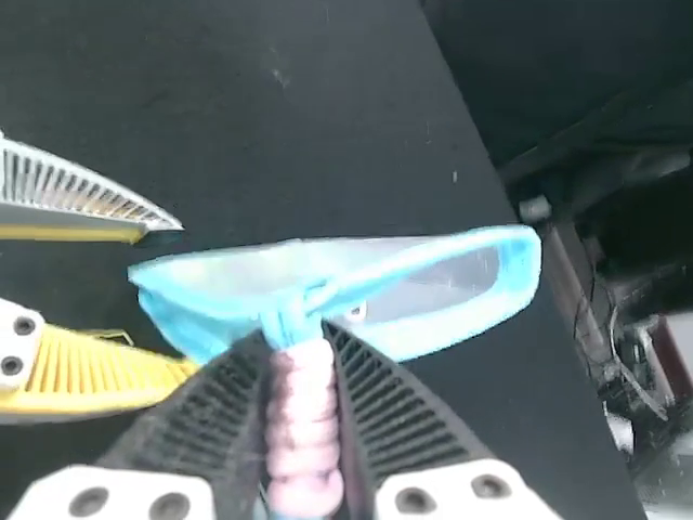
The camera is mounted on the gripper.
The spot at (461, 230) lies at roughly 17.7 in from the camera.
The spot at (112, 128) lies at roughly 13.6 in from the camera.
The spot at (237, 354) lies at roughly 4.4 in from the camera.
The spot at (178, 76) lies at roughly 14.8 in from the camera.
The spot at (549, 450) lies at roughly 16.6 in from the camera.
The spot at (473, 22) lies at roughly 25.7 in from the camera.
